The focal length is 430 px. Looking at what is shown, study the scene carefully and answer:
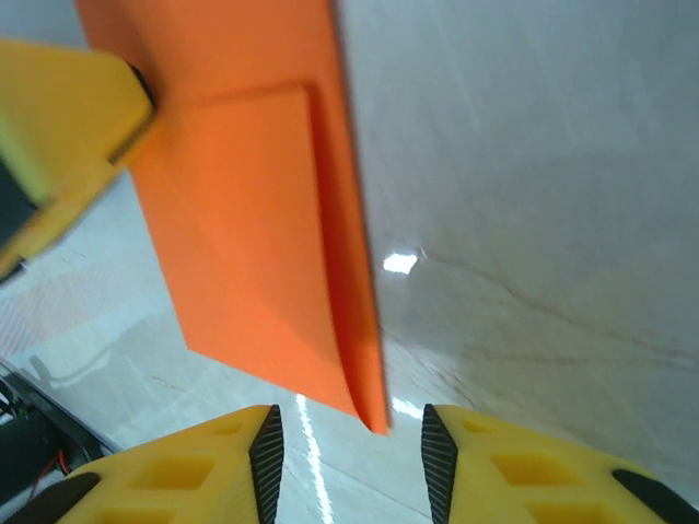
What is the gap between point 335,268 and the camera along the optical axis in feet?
0.341

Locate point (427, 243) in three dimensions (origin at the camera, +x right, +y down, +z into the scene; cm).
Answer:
(1.6, -0.4, 8.7)

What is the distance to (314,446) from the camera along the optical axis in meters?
0.143

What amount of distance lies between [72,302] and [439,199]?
0.235m

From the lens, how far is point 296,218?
4.11 inches

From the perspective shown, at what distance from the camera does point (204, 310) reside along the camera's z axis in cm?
15.1

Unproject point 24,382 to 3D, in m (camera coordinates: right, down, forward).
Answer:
(-0.334, 0.124, 0.433)

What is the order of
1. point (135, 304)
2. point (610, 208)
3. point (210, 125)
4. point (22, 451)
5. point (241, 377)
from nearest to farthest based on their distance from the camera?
point (610, 208) → point (210, 125) → point (241, 377) → point (135, 304) → point (22, 451)

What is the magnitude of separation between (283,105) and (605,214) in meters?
0.065

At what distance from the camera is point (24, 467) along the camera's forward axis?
1.176ft

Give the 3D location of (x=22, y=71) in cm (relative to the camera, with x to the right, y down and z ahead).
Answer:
(-6.6, -3.9, 8.6)

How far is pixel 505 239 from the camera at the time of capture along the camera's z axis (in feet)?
0.251

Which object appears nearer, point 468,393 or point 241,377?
point 468,393

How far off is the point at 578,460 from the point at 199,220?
0.365 feet

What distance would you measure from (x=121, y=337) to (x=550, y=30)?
8.63 inches

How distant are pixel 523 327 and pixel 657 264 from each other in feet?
0.081

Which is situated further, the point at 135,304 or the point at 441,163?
the point at 135,304

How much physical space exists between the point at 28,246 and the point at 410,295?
10.0 cm

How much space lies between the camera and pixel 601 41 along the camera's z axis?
0.190 feet

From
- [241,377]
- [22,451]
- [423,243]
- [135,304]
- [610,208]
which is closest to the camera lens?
[610,208]

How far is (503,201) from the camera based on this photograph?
0.074m

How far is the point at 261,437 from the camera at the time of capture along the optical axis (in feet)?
0.249

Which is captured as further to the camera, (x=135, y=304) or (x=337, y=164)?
(x=135, y=304)
